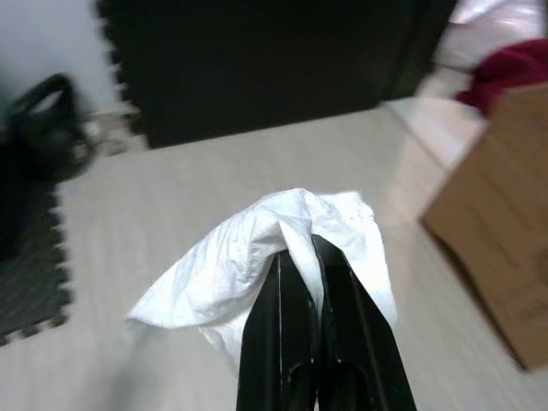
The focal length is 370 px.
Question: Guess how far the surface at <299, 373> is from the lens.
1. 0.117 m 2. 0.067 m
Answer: 2. 0.067 m

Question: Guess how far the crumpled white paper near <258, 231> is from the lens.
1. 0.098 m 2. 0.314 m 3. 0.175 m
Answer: 1. 0.098 m

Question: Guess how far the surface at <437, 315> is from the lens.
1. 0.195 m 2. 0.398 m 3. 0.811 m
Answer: 3. 0.811 m

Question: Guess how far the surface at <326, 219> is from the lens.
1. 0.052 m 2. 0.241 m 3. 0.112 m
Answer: 3. 0.112 m

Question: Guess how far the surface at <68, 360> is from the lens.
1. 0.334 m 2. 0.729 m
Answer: 2. 0.729 m

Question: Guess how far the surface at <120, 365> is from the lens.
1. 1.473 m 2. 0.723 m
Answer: 2. 0.723 m

